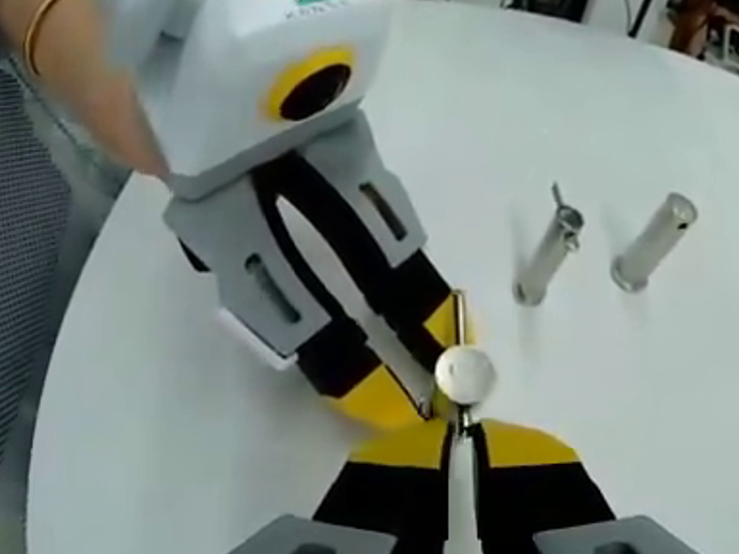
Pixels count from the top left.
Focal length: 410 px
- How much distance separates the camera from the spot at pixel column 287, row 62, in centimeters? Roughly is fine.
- 8 cm
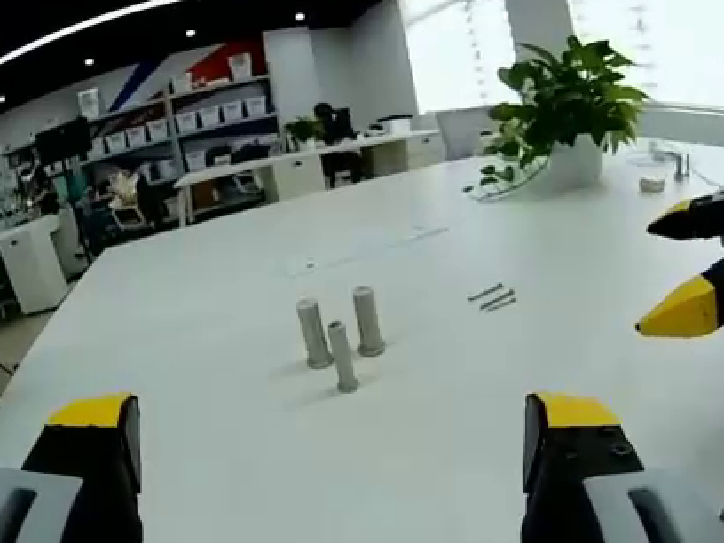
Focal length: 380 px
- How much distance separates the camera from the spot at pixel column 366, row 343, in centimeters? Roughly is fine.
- 35 cm
